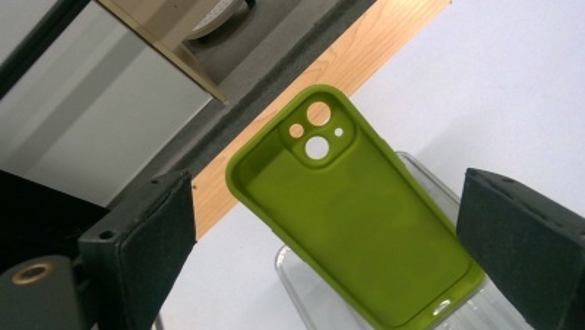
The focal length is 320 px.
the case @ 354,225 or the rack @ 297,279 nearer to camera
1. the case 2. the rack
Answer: 1.
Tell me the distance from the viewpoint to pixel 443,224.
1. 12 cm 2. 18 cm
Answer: 2.
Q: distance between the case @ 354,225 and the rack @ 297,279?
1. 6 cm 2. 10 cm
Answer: 2.
